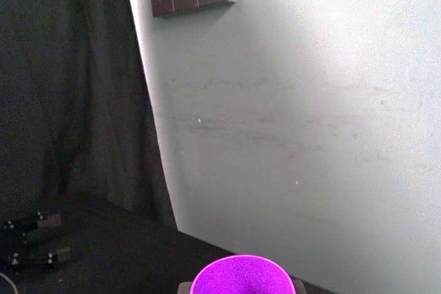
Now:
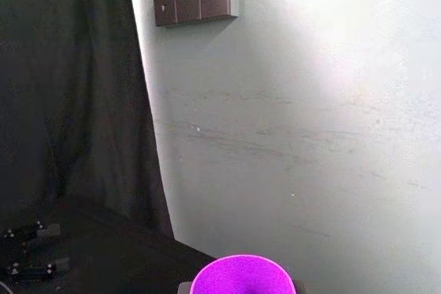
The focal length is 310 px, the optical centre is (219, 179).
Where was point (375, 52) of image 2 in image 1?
[378, 31]
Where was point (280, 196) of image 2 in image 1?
[284, 184]
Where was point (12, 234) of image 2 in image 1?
[11, 226]
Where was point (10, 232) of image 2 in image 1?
[10, 223]
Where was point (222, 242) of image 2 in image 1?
[226, 234]
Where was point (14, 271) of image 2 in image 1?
[14, 261]
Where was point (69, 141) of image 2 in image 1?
[69, 136]
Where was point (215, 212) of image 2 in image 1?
[219, 204]
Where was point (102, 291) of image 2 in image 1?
[104, 282]
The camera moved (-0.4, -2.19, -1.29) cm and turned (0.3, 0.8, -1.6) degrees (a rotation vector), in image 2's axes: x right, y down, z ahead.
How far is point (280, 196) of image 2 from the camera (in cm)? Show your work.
In image 1: (284, 184)
Lens distortion: small
With the camera's turn undone = (284, 184) rotated by (-0.3, -0.8, 1.6) degrees = (279, 187)
Shift in y = 187 − 196 = -9 px, too small to triangulate
Depth by eye ≈ 82.8 cm
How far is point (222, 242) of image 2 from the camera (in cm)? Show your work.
In image 1: (226, 234)
Lens distortion: small
With the camera's turn undone = (226, 234) rotated by (-0.3, -0.8, 1.6) degrees = (220, 236)
Shift in y = 236 − 242 = -6 px, too small to triangulate
Depth by eye ≈ 103.7 cm
